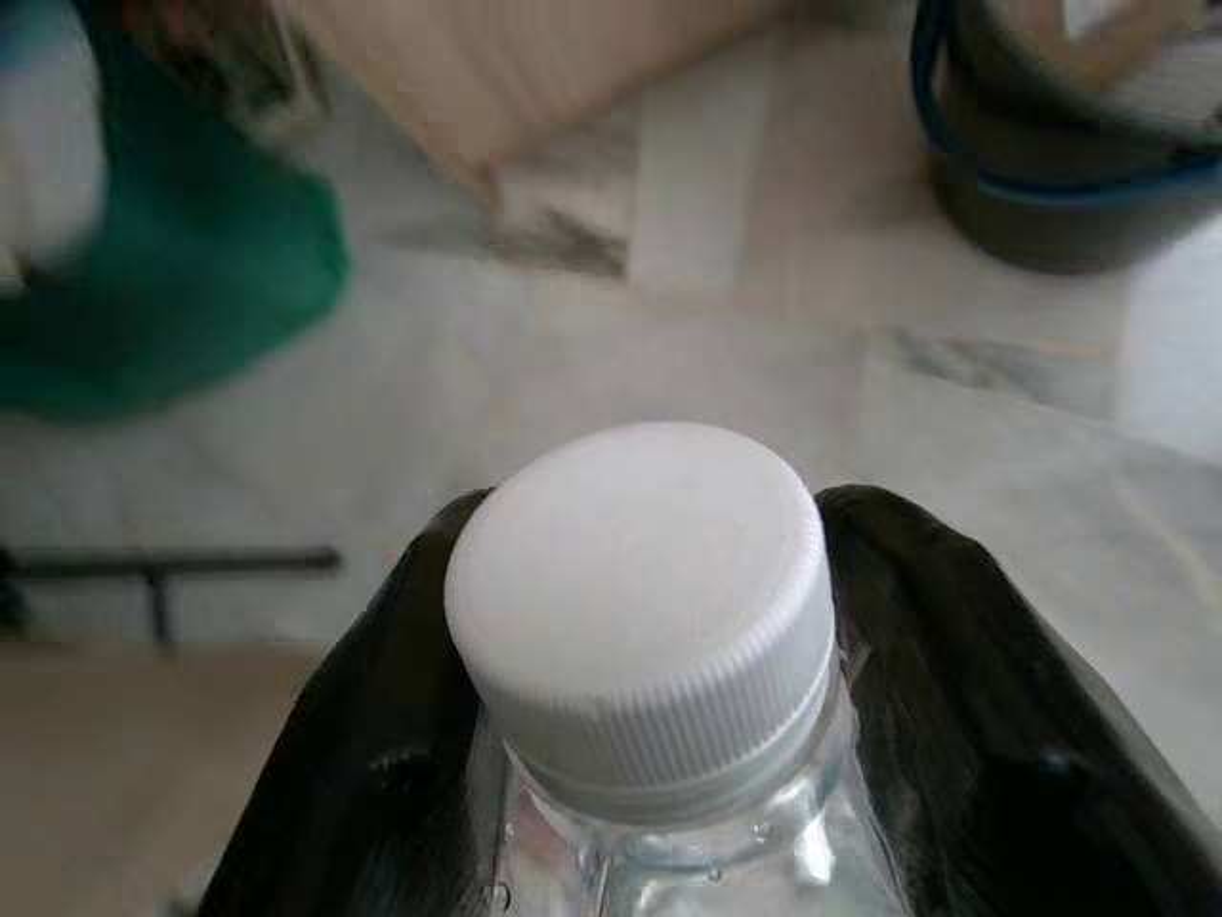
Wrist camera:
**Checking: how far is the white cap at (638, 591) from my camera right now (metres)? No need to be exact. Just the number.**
0.06

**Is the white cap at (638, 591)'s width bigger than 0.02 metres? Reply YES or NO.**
YES

